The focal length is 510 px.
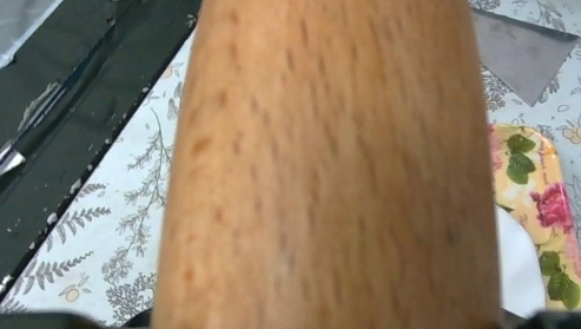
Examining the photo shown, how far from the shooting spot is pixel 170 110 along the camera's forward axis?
1.248 feet

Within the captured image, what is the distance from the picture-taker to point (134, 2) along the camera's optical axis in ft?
1.446

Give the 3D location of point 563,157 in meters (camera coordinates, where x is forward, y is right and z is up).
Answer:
(0.326, 0.183, 0.005)

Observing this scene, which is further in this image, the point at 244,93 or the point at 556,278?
the point at 556,278

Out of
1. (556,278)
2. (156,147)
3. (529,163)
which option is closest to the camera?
(556,278)

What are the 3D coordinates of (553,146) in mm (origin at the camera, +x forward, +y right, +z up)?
(323, 174, 12)

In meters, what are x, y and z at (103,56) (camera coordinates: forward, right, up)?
(0.414, -0.147, 0.086)

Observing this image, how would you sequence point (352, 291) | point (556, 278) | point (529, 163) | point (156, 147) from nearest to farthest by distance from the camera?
1. point (352, 291)
2. point (556, 278)
3. point (529, 163)
4. point (156, 147)

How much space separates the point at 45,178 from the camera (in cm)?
36.1

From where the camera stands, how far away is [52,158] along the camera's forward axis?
36.9cm

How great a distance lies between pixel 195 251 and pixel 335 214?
0.013 m

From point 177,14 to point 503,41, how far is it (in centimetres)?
26.5

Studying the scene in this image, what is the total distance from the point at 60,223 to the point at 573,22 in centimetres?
40.4

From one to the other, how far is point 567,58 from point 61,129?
378 mm

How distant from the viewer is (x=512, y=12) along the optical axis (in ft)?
1.303

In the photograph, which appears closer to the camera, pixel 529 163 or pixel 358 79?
pixel 358 79

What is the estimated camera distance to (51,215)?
0.345 m

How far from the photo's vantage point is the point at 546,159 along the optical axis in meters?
0.320

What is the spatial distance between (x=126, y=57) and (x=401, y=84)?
0.396 meters

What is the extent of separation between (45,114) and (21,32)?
96mm

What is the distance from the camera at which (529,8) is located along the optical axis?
39.8cm

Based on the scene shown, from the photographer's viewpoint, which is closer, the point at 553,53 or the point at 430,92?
the point at 430,92

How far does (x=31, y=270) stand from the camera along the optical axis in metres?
0.327
